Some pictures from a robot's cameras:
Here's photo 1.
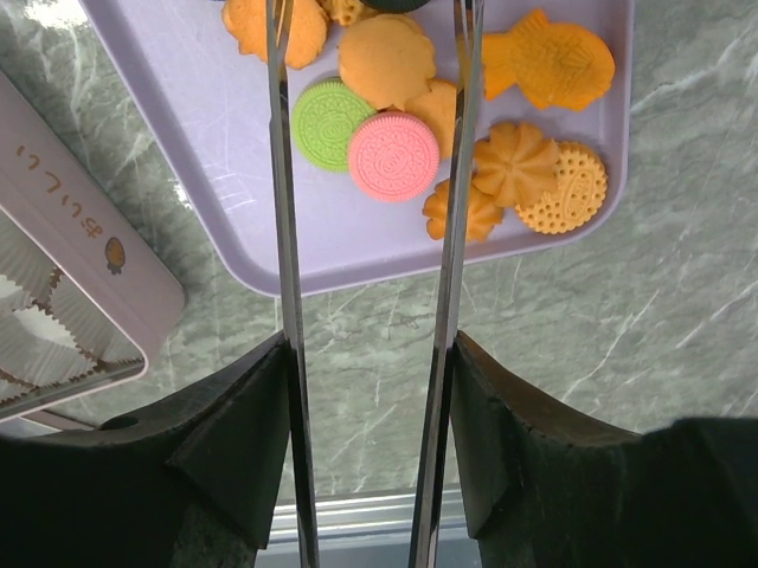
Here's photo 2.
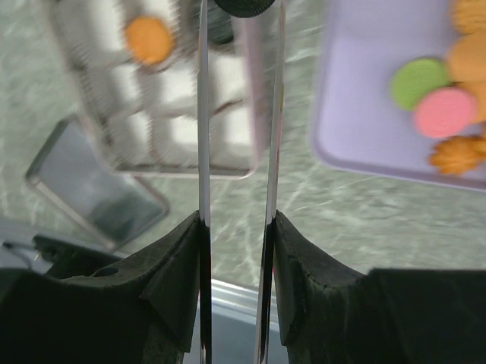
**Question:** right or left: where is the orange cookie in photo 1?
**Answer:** right

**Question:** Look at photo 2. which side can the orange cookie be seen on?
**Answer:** left

